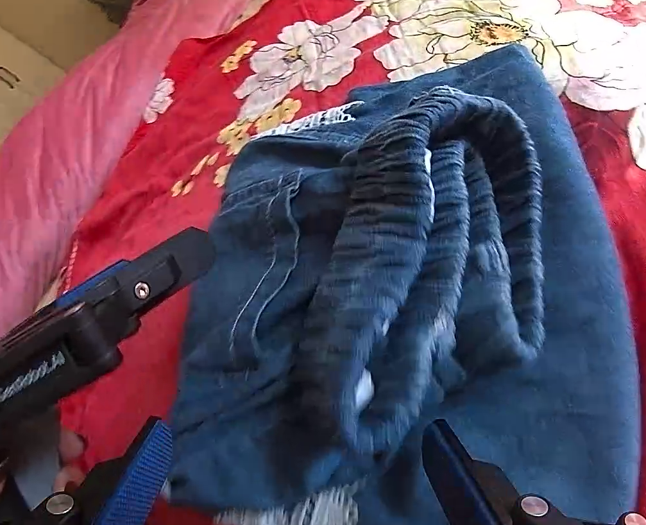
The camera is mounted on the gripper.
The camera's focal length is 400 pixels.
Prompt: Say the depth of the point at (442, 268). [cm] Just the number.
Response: 11.1

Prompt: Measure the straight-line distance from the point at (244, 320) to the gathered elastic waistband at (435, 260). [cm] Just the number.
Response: 7.3

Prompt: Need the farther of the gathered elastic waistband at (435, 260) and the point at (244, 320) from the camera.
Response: point at (244, 320)

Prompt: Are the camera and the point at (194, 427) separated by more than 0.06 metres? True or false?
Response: True.

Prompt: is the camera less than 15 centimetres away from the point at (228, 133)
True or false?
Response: False.

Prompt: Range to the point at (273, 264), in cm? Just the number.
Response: 15.2

